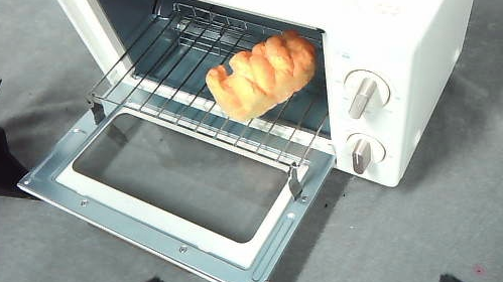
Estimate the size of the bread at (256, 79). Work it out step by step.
True size ~ 10.9 cm
Endpoints: (218, 102), (313, 46)
Apparent size = sqrt((313 - 218)**2 + (102 - 46)**2) = 110 px
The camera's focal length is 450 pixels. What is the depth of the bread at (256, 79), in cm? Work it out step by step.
Depth = focal length * true size / apparent size = 450 * 10.9 / 110 = 44.6 cm
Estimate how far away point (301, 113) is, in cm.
48.6
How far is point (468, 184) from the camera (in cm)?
46.6
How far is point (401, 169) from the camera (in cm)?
42.6
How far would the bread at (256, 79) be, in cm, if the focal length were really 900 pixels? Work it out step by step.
Depth = focal length * true size / apparent size = 900 * 10.9 / 110 = 89.2 cm
